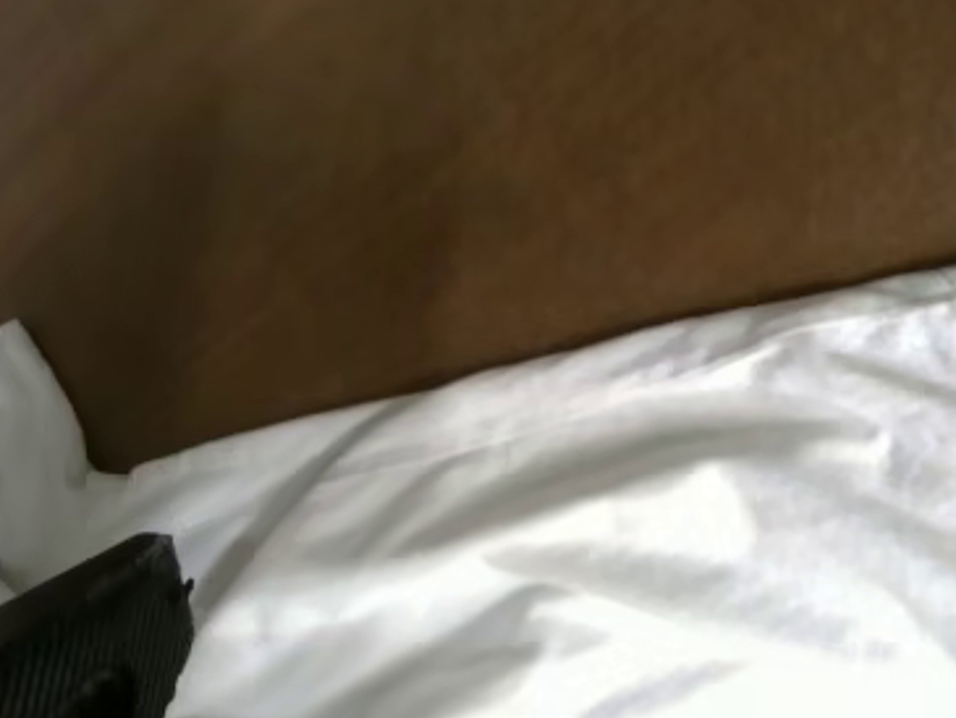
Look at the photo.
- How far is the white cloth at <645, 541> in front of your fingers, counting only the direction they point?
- 14.5 cm
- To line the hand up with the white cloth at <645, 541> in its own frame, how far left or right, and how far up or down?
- right by 2.0 cm, down by 12.5 cm
